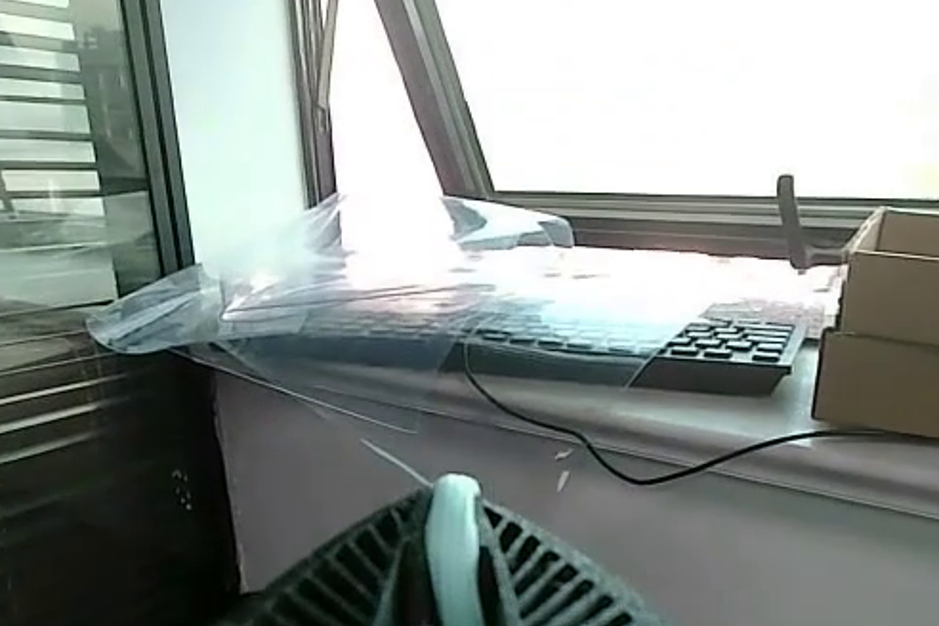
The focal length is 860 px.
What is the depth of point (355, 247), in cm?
98.5
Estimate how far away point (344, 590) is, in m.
0.11
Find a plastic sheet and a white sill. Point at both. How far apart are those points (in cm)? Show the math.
Plastic sheet: at (424, 289), depth ≈ 81.8 cm
White sill: at (667, 432), depth ≈ 58.6 cm
Offset across the image ≈ 22.6 cm
Depth offset = 81.8 − 58.6 = 23.2 cm
Distance = √(offset across the image² + depth offset²) = √(22.6² + 23.2²) = 32.4 cm
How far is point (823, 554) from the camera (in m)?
0.56
